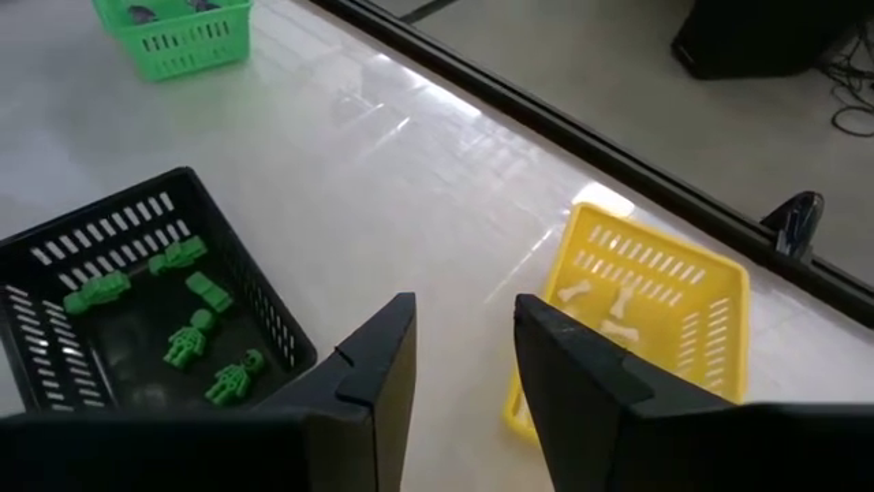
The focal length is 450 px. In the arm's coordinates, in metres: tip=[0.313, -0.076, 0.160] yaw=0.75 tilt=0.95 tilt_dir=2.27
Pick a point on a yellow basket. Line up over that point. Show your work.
Yellow basket: at (642, 293)
Where the gripper would land: (433, 442)
Offset right in the picture ≈ 0.144 m
Offset up in the picture ≈ 0.096 m
Picture right, in the arm's axes = (cos(yaw), sin(yaw)) = (cos(0.75), sin(0.75)) = (0.732, 0.682)
Picture up, in the arm's axes = (-sin(yaw), cos(yaw)) = (-0.682, 0.732)
Move = offset right × picture right + offset up × picture up = 0.144 × (0.732, 0.682) + 0.096 × (-0.682, 0.732) = (0.040, 0.168) m
Target = tip + move = (0.313, -0.076) + (0.040, 0.168) = (0.353, 0.092) m
Distance to move = √(0.040² + 0.168²) = 0.173 m
Lined up before moving (within 0.02 m)? 0.173 ≥ 0.02, so no
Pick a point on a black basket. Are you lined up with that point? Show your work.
Black basket: at (130, 308)
Where the gripper would land: (433, 442)
Offset right in the picture ≈ -0.187 m
Offset up in the picture ≈ 0.070 m
Picture right, in the arm's axes = (cos(yaw), sin(yaw)) = (cos(0.75), sin(0.75)) = (0.732, 0.682)
Picture up, in the arm's axes = (-sin(yaw), cos(yaw)) = (-0.682, 0.732)
Move = offset right × picture right + offset up × picture up = -0.187 × (0.732, 0.682) + 0.070 × (-0.682, 0.732) = (-0.185, -0.076) m
Target = tip + move = (0.313, -0.076) + (-0.185, -0.076) = (0.128, -0.152) m
Distance to move = √((-0.185)² + (-0.076)²) = 0.200 m
Lined up (within 0.02 m)? 0.200 ≥ 0.02, so no
